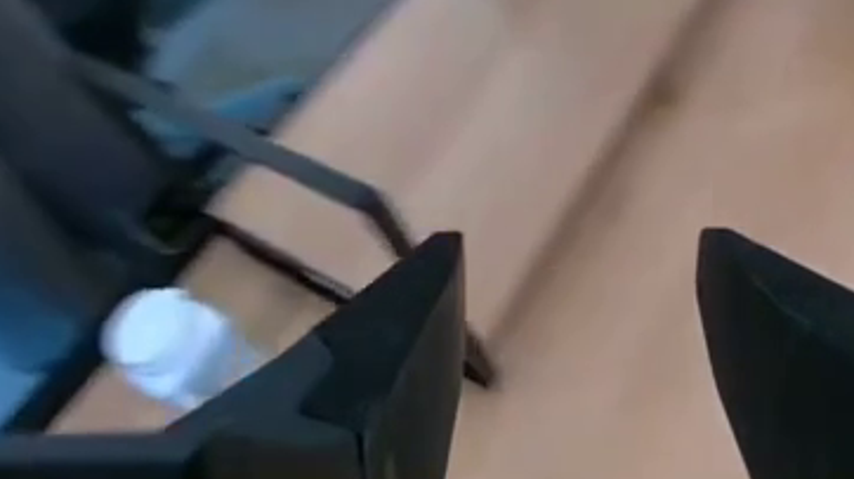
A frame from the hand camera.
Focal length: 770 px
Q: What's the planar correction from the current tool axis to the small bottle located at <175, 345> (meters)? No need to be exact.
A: 0.18 left / 0.17 down
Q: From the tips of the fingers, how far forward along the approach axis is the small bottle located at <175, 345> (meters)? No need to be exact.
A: 0.22
